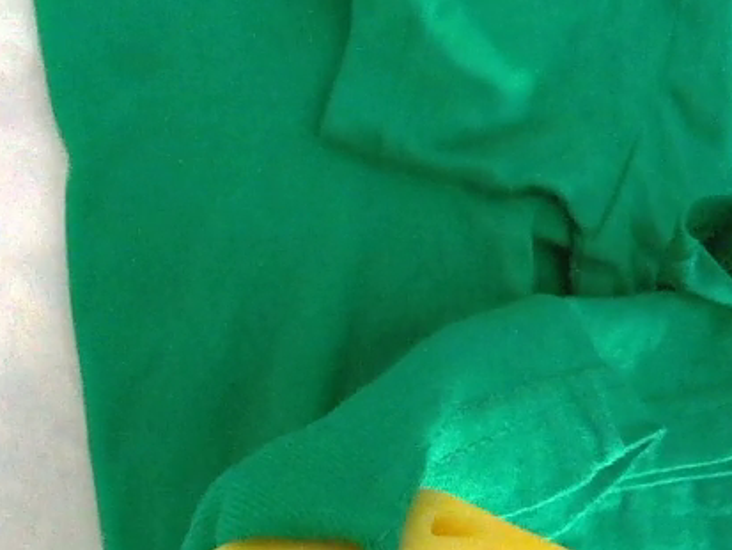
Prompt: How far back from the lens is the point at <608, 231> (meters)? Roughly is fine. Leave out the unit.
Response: 0.20

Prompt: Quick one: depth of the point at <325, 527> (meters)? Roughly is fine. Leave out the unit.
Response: 0.08

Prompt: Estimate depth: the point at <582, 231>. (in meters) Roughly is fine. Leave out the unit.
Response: 0.20

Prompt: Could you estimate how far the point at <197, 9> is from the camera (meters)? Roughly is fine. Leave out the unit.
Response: 0.17

